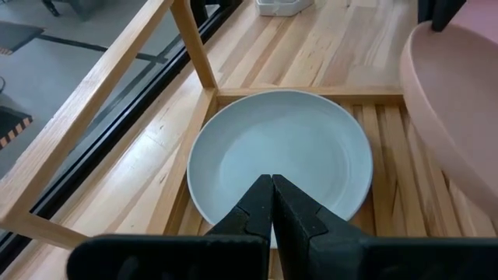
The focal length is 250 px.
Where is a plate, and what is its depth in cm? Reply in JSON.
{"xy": [282, 132], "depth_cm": 32.2}
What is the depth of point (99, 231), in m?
0.29
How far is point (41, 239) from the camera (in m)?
0.14
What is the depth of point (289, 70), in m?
0.40
